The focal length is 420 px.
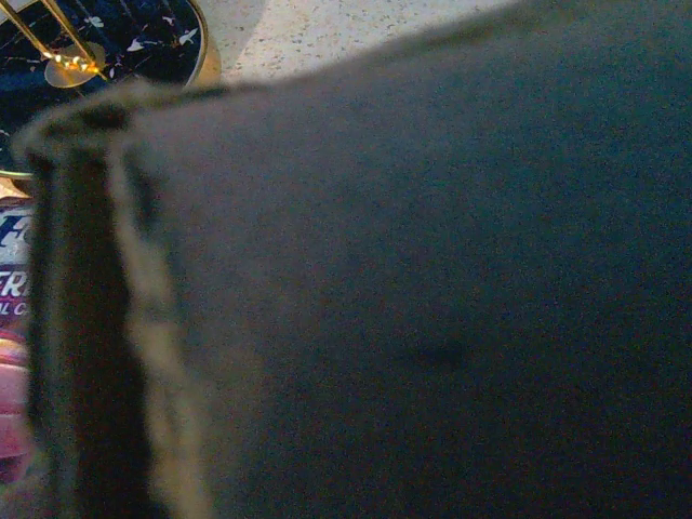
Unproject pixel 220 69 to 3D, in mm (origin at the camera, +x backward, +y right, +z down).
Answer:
(-248, -75, -112)

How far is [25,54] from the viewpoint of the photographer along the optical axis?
0.244 m

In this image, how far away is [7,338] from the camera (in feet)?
0.498

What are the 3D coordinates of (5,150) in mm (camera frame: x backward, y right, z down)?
(-215, -176, -56)

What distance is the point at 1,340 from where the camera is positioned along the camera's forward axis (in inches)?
5.98

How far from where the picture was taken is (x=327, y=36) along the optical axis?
0.820 ft

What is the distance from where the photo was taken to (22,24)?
9.31 inches

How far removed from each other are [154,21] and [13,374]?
205mm

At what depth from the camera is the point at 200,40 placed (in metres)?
0.233

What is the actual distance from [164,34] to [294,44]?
74 millimetres

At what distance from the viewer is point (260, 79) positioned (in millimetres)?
242

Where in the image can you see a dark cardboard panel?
[433,304]

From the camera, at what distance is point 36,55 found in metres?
0.242
